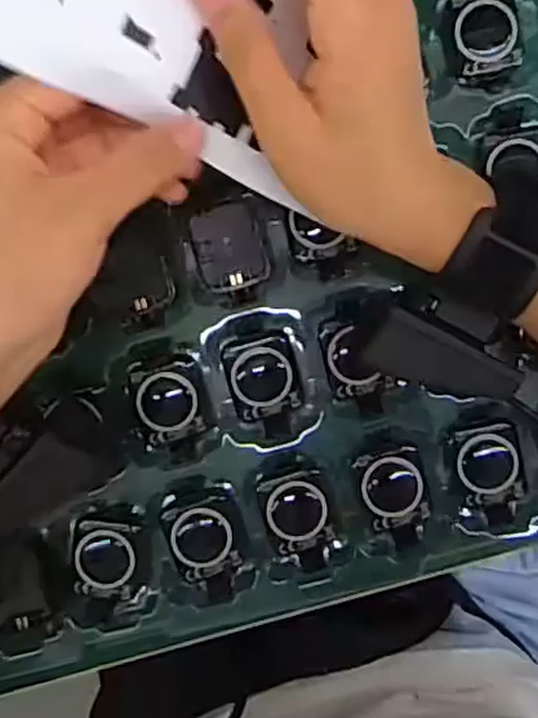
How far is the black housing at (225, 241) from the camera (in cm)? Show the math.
Edge pixels: (218, 205), (241, 293)
Real size ≈ 4.2 cm
Size in pixels = √((241 − 218)² + (293 − 205)²) = 91 px
Focal length ≈ 720 px
Depth = focal length × real size / size in pixels = 720 × 4.2 / 91 = 33.2 cm
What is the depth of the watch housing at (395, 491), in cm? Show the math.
Edge pixels: (400, 446), (400, 549)
Real size ≈ 4.9 cm
Size in pixels = 549 − 446 = 103 px
Depth = focal length × real size / size in pixels = 720 × 4.9 / 103 = 34.3 cm
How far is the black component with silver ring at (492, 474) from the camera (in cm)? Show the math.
Edge pixels: (479, 426), (501, 525)
Real size ≈ 4.8 cm
Size in pixels = √((501 − 479)² + (525 − 426)²) = 101 px
Depth = focal length × real size / size in pixels = 720 × 4.8 / 101 = 34.2 cm
